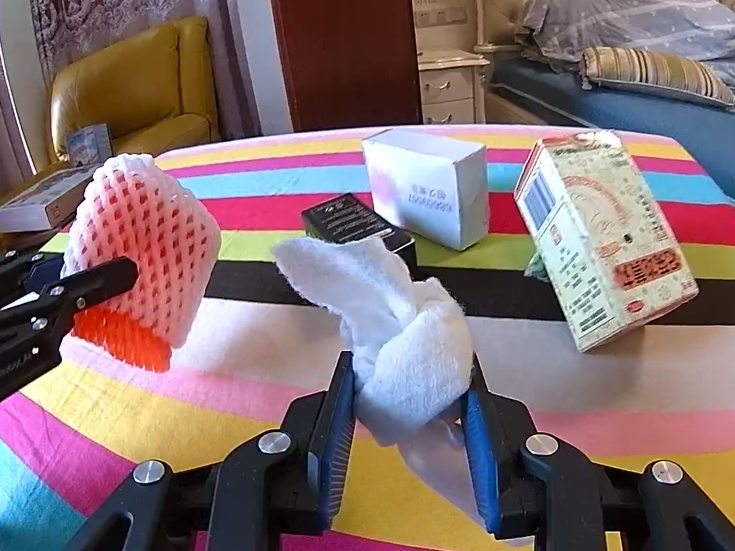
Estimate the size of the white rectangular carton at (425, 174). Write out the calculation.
Actual size ≈ 7.6 cm
Endpoints: (425, 132), (425, 237)
Size in pixels = 237 − 132 = 105 px
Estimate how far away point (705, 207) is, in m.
0.303
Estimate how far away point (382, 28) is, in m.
0.728
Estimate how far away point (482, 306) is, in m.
0.240
